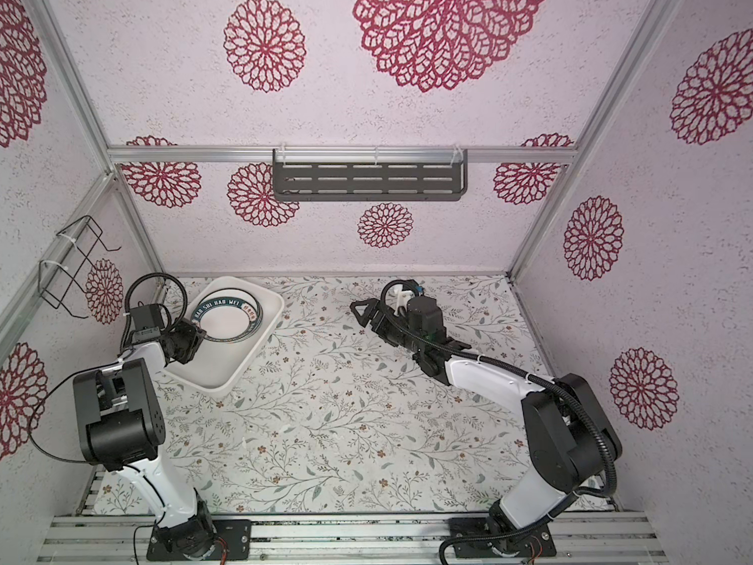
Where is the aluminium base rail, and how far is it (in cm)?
(587, 540), 77.1 cm
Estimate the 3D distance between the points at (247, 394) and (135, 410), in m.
0.477
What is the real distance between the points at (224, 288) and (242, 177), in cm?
32.5
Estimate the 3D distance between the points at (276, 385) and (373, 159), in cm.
63.4
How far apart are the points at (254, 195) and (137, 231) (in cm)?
37.0
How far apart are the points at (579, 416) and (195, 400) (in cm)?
81.8
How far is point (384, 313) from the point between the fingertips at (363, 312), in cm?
11.1
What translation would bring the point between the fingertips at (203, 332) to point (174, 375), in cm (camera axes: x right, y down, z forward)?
-4.7, 10.1, -7.5
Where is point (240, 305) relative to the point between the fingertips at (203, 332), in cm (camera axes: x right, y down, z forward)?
7.7, -7.3, 9.2
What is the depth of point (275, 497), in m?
0.811
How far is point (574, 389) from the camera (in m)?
0.490
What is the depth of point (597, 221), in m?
0.928
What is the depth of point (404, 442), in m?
0.889
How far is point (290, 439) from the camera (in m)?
0.895
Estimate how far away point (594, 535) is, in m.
0.773
